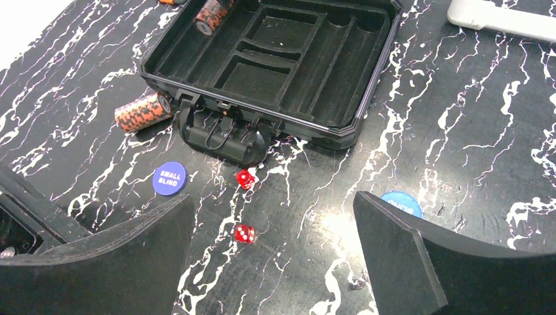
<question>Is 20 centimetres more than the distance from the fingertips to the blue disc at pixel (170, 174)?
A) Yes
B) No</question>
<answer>B)</answer>
